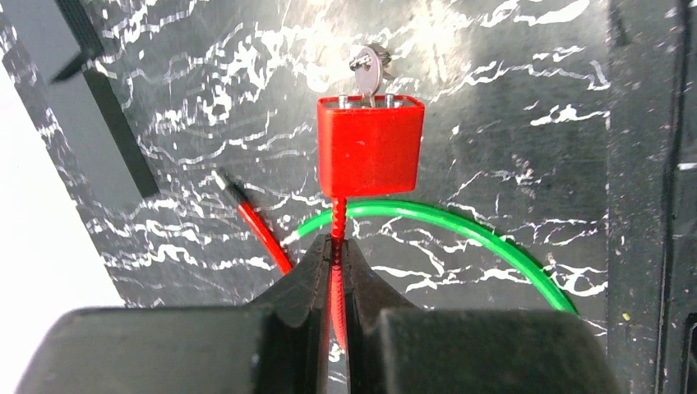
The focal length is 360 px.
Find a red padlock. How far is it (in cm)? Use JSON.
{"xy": [369, 135], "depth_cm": 11.0}
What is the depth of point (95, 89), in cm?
40.8
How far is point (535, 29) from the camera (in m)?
0.229
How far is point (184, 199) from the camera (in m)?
0.444
